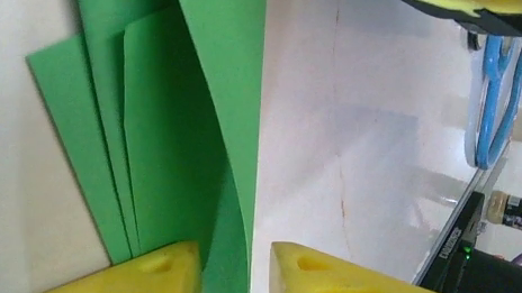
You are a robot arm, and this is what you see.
How far off is the paper at (x=203, y=56) from the fingertips in each gripper direction? Roughly is fine. Answer in a sentence.
In gripper coordinates, the offset from the fingertips to the paper at (x=203, y=56) is 1 centimeter left, 4 centimeters up and 1 centimeter forward.

